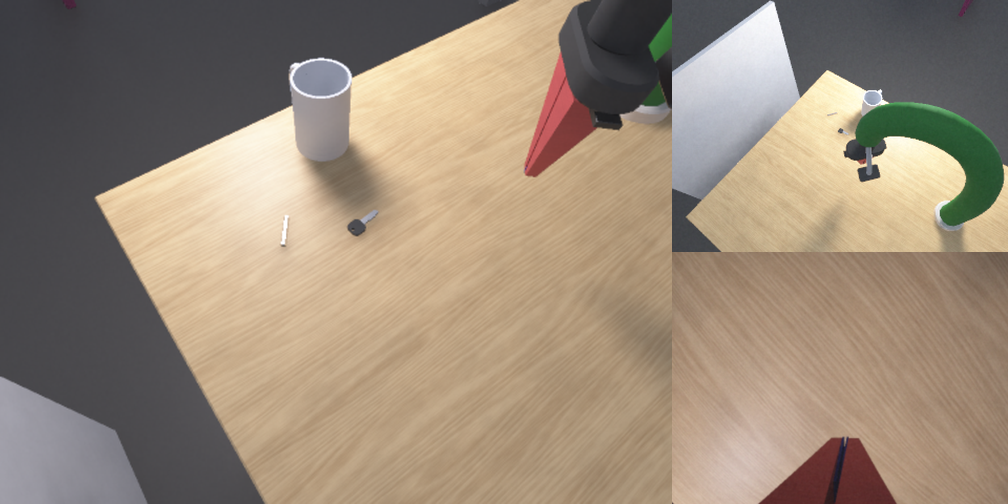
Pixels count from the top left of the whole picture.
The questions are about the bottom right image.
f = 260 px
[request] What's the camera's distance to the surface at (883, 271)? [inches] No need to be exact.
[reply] around 7 inches
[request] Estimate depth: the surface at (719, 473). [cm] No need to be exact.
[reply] around 26 centimetres
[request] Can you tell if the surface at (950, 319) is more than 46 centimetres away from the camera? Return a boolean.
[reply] false
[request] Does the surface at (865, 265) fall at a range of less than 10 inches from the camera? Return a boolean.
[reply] true
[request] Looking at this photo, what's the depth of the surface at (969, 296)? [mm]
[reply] around 178 millimetres
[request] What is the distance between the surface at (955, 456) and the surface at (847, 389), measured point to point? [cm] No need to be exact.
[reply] around 12 centimetres
